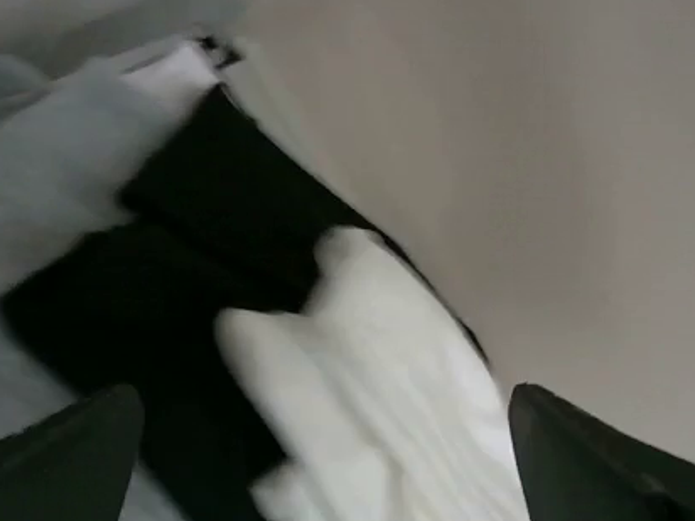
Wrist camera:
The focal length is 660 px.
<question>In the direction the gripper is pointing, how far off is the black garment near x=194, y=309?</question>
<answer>It's 5.6 centimetres.</answer>
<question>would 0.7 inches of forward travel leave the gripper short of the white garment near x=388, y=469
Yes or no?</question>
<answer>yes</answer>
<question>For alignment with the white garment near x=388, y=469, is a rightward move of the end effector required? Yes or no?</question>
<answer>yes</answer>
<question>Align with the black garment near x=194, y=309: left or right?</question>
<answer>Looks like left.</answer>
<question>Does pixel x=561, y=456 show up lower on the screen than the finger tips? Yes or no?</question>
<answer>Yes.</answer>
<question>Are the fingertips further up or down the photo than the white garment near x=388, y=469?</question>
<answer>In the photo, the fingertips appear further up.</answer>
